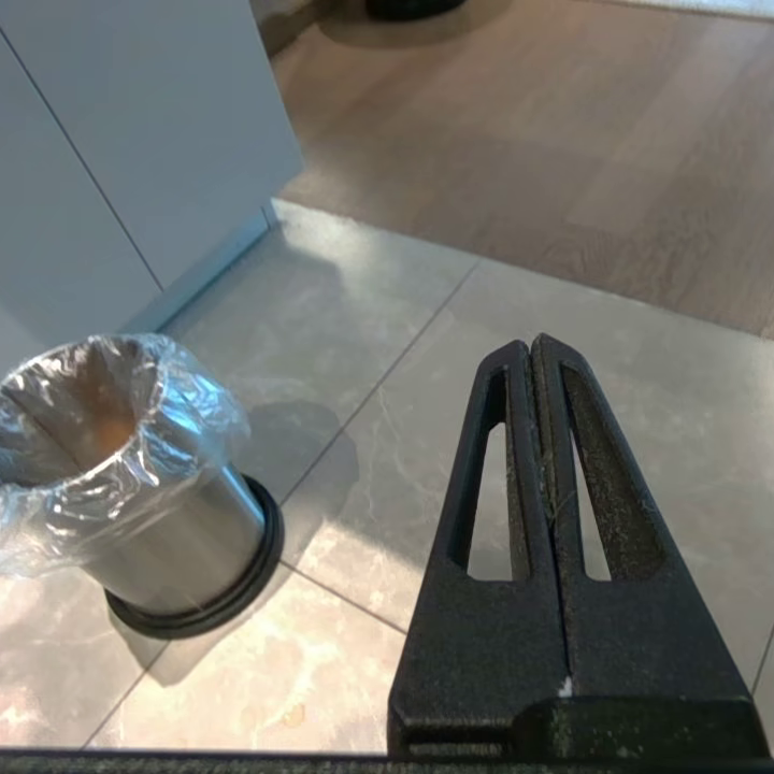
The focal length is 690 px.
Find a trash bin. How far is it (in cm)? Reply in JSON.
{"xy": [109, 473], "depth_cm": 60.2}
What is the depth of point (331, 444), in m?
0.95
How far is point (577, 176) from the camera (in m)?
1.25
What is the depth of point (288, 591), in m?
0.82
